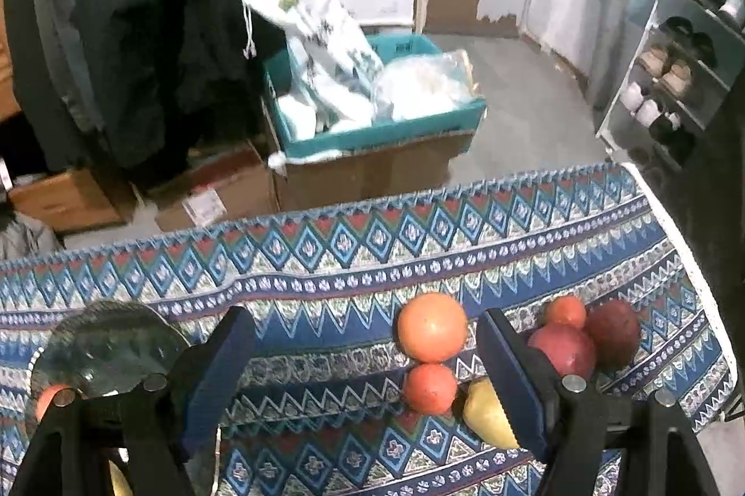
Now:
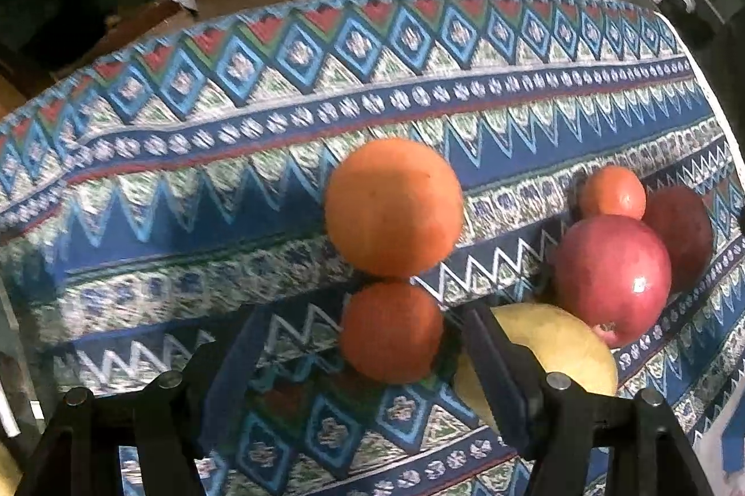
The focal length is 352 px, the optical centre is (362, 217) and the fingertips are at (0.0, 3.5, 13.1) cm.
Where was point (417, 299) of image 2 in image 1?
[444, 372]
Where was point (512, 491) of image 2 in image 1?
[505, 494]
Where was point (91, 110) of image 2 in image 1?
[252, 257]
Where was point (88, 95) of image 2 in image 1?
[244, 245]
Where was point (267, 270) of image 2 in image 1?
[362, 359]
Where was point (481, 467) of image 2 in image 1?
[483, 477]
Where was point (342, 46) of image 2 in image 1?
[402, 233]
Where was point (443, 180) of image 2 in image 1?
[457, 314]
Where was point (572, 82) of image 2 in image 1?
[546, 241]
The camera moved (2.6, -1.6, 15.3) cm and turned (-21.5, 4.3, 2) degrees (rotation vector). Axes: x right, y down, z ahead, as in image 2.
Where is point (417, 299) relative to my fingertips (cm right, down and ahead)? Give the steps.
In image 1: (444, 372)
Lens distortion: too large to triangulate
Depth ≈ 13.8 cm
Right of the camera = (x - centre x) · depth / focal length = (417 - 362) · 13.8 / 352 = 2.2 cm
Down from the camera = (y - centre y) · depth / focal length = (299 - 217) · 13.8 / 352 = 3.2 cm
Offset = (right, down, depth) - fingertips = (2.2, 3.2, 13.8) - (0.0, 3.5, 13.1) = (2.2, -0.3, 0.7) cm
Between the fingers? maybe
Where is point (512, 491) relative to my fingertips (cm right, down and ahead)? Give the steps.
In image 1: (505, 494)
Lens distortion: too large to triangulate
Depth ≈ 13.8 cm
Right of the camera ≈ 8.4 cm
Down from the camera ≈ 15.3 cm
Offset = (right, down, depth) - fingertips = (8.4, 15.3, 13.8) - (0.0, 3.5, 13.1) = (8.4, 11.8, 0.7) cm
Between the fingers? no
